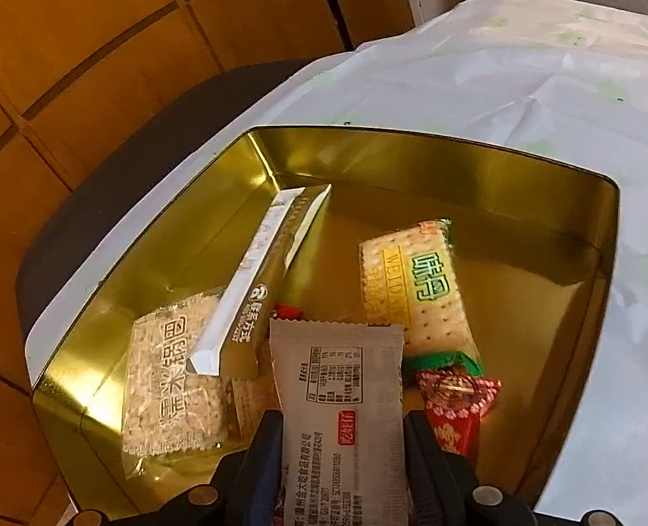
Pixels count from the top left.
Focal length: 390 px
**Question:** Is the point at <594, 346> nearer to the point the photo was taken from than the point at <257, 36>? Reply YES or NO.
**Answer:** YES

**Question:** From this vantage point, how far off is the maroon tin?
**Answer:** not in the image

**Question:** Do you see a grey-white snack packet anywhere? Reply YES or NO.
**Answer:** YES

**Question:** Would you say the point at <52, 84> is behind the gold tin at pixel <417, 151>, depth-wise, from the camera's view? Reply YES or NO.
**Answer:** YES

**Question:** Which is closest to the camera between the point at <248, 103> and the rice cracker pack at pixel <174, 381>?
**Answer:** the rice cracker pack at pixel <174, 381>

